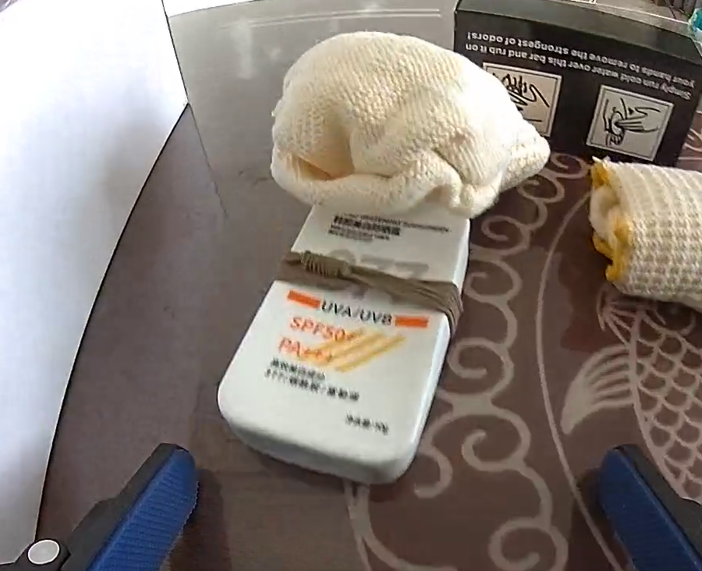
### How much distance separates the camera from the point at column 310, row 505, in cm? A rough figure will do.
11 cm

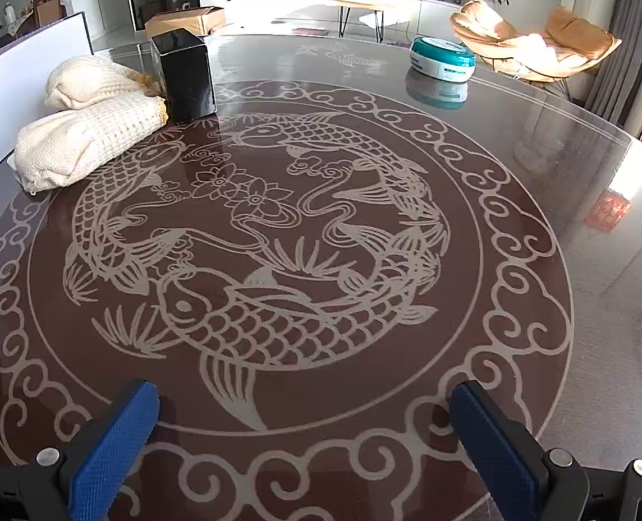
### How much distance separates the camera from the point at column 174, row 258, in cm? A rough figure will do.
14 cm

